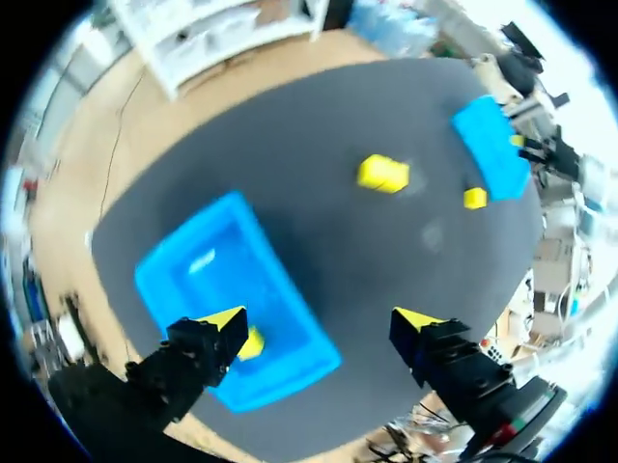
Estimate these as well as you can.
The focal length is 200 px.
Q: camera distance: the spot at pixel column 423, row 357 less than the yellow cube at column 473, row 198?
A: Yes.
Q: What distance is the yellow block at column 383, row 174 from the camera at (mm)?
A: I'd say 263 mm.
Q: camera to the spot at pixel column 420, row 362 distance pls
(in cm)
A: It's about 6.8 cm away.
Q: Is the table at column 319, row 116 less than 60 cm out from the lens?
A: Yes.
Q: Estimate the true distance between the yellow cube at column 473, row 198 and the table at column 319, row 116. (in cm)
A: About 31.7 cm.
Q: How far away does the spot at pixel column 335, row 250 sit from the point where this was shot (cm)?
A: 28.0 cm from the camera.
